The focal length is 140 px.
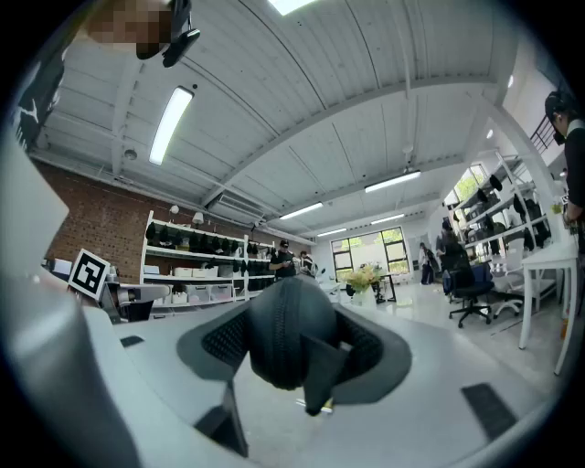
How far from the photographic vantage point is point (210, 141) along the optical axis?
1.688m

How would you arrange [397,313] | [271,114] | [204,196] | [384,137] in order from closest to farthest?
[271,114] → [384,137] → [397,313] → [204,196]

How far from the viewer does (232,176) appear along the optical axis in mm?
2283

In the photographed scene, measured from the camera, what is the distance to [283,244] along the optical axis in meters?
2.969

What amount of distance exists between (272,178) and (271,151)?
941 millimetres

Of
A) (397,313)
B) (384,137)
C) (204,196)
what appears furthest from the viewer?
(204,196)

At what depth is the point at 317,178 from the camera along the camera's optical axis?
2873 millimetres

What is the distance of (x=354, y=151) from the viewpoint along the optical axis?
213.2cm

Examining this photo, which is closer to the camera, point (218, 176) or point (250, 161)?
point (250, 161)

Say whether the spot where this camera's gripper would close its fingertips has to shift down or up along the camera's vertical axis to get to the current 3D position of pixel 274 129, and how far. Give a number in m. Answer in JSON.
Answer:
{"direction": "up", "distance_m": 1.580}

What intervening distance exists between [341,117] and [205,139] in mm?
1968

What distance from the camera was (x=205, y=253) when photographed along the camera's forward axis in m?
2.467

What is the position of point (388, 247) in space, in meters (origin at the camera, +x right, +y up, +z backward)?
(3.900, -0.501, -5.084)

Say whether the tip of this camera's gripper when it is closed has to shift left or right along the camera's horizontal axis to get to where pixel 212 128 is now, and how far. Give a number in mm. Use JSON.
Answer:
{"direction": "left", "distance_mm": 1166}

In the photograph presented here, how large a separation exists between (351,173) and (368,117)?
4.236ft

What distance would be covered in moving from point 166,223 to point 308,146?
9.087 ft

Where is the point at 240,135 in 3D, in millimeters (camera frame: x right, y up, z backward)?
(-808, 1483, -1714)

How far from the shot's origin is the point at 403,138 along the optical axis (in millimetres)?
1731

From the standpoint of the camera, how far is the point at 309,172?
8.731 feet

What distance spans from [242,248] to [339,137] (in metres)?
3.033

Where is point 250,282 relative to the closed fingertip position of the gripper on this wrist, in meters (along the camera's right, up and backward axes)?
(-1.040, -1.078, -2.978)

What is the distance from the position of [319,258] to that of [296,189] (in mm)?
4041

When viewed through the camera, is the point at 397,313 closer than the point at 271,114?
No

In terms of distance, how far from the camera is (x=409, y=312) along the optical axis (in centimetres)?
208.3

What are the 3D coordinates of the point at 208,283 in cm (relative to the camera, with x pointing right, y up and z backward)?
(-174.1, -98.2, -243.5)

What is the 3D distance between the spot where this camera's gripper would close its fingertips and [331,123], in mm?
2320

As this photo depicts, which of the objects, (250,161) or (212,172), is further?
(212,172)
